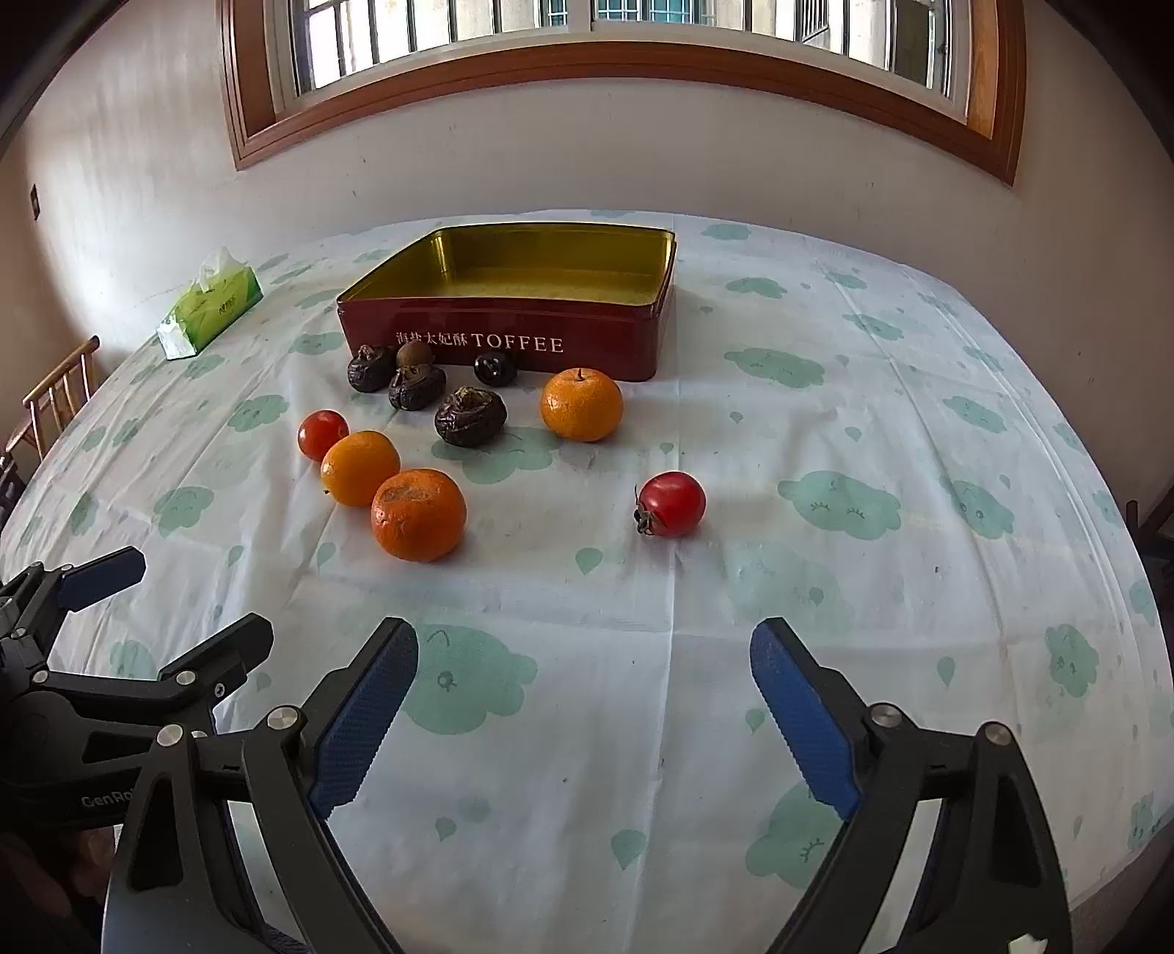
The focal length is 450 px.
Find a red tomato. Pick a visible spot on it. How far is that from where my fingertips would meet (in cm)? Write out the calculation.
Where the fingertips would meet: at (588, 623), depth ~ 12.9 cm
Red tomato: at (670, 505), depth ~ 18.2 cm
Forward = object depth - fingertip depth = 18.2 - 12.9 = 5.3 cm
Right of the fingertips ~ 3.4 cm
Down from the fingertips ~ -3.4 cm
Distance = sqrt(forward**2 + right**2 + down**2) = sqrt(5.3**2 + 3.4**2 + (-3.4)**2) = 7.2 cm
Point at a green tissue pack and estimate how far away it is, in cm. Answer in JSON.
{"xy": [226, 289], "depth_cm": 38.3}
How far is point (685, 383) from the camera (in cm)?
27.0
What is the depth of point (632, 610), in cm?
17.4
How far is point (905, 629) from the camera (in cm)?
15.9
